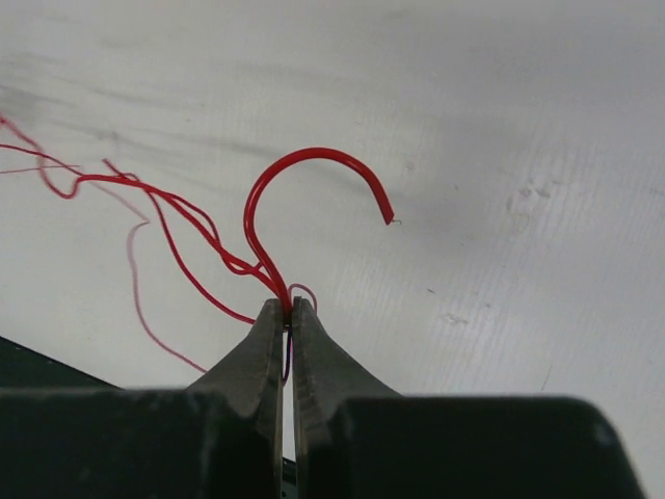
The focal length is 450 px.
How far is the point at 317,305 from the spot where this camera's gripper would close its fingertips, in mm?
194

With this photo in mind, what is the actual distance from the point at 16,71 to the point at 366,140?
30.9cm

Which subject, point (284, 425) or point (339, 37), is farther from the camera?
point (339, 37)

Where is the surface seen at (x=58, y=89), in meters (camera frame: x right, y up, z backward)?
(-0.229, 0.133, -0.349)

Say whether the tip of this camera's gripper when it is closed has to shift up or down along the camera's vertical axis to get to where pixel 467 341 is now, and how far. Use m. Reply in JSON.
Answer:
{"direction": "down", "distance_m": 0.045}

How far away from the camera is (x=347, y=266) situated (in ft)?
1.070

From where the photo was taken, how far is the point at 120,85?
335 mm

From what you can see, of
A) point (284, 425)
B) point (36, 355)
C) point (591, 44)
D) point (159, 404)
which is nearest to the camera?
point (159, 404)

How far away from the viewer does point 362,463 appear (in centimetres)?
3.0

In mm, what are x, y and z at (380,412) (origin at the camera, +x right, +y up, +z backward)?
(3, -11, -32)

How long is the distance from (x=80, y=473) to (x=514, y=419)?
0.097 feet

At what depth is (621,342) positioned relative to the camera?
0.296 meters

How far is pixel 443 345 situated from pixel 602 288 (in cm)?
10.4

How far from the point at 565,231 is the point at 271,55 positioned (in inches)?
8.70

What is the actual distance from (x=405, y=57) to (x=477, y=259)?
13.7cm

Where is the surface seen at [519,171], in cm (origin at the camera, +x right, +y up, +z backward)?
(11.2, 4.8, -28.4)

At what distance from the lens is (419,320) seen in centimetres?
32.4

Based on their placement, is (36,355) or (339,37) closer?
(339,37)

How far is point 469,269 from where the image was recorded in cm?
30.6

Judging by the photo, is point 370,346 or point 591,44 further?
point 370,346

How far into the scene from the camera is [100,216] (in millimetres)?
371

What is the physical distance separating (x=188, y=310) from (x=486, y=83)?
0.920 feet

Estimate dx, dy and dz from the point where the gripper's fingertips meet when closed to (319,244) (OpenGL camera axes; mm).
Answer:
(6, 22, -179)

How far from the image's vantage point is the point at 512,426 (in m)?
0.032

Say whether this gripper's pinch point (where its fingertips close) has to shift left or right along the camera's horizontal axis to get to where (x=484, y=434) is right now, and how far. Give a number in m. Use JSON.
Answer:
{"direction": "right", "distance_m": 0.028}

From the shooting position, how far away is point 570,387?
311 mm

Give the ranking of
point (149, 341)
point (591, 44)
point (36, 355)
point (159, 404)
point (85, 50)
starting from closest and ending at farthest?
point (159, 404), point (591, 44), point (85, 50), point (149, 341), point (36, 355)
